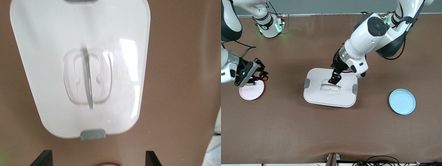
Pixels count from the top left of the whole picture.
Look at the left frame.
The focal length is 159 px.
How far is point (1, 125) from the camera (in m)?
0.542
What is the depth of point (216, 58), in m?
0.497
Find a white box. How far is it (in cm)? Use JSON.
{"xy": [38, 61], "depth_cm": 28.9}
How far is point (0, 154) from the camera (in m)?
0.615
